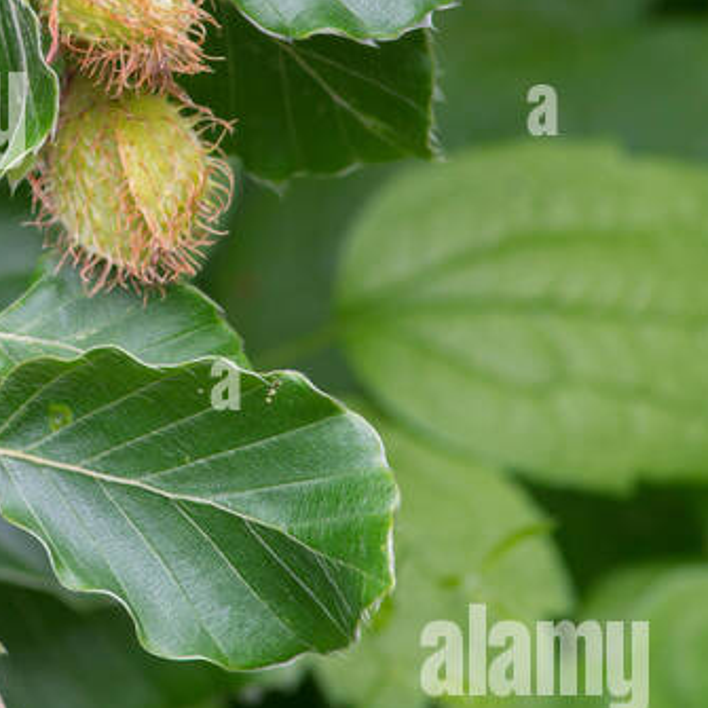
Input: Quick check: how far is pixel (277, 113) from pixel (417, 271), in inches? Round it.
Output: 6 in
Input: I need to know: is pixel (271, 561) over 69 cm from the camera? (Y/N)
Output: N
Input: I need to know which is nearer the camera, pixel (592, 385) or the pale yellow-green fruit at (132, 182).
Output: the pale yellow-green fruit at (132, 182)
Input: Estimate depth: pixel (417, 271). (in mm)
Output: 533 mm
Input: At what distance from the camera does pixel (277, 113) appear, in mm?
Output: 385 mm
